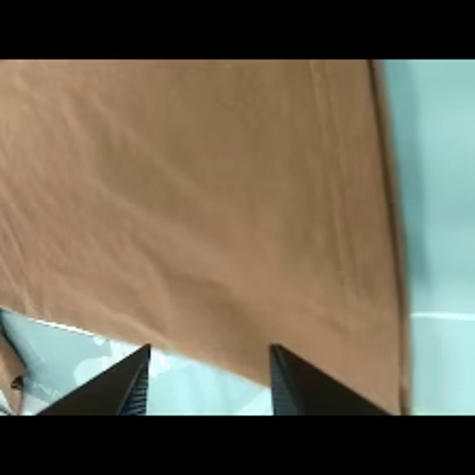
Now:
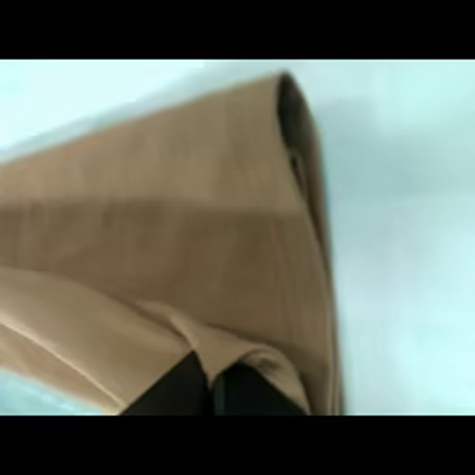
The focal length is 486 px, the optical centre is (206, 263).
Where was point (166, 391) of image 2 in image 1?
on the gripper
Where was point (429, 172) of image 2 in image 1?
out of view
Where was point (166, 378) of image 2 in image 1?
on the gripper
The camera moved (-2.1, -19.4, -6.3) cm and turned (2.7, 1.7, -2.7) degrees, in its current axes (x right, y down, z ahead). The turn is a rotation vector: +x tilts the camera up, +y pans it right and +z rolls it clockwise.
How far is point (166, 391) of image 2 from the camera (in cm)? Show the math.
In image 1: it moves with the camera, so can't triangulate
Depth: about 14.7 cm
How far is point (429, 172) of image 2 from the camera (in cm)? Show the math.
In image 1: out of view, so can't triangulate
Depth: about 15.4 cm
